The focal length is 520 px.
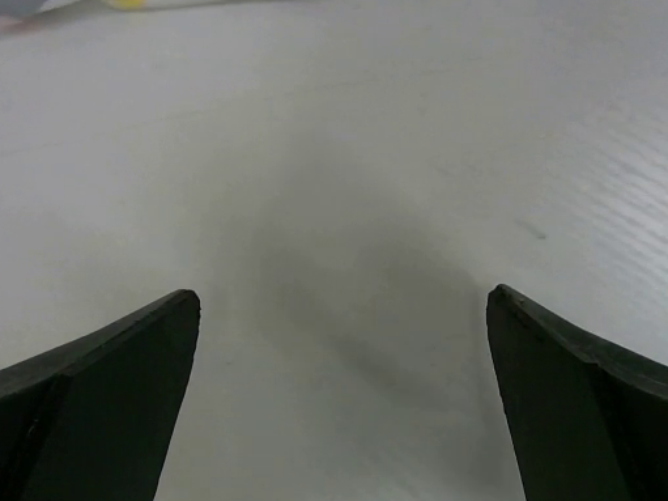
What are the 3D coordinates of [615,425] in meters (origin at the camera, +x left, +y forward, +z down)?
(-0.041, 0.073, 0.025)

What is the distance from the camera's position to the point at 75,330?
0.675 feet

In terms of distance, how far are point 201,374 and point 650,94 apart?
169mm

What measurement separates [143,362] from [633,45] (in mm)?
154

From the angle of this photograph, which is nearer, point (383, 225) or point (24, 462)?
point (24, 462)

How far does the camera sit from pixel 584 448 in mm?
84

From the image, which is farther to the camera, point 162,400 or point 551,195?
point 551,195

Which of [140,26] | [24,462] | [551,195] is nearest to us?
[24,462]

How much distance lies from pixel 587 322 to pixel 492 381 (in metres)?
0.033

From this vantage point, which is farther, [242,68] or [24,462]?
[242,68]

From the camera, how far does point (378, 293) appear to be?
0.543ft

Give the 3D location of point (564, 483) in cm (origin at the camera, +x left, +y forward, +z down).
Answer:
(-4.2, 9.4, 4.3)

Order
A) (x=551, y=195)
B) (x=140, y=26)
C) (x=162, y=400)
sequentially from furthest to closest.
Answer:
(x=140, y=26), (x=551, y=195), (x=162, y=400)

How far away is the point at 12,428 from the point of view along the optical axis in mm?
73

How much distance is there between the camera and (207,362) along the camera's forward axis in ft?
0.612

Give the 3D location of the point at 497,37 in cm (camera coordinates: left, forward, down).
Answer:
(-5.0, 15.3, -6.5)

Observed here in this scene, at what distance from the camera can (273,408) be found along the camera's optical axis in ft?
0.584

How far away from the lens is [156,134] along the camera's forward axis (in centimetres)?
19.4

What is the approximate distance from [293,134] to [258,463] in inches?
4.46

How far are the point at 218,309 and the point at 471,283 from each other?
0.088m

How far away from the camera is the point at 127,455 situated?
10.7 centimetres

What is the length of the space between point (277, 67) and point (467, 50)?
65 mm

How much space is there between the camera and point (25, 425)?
7.6 centimetres
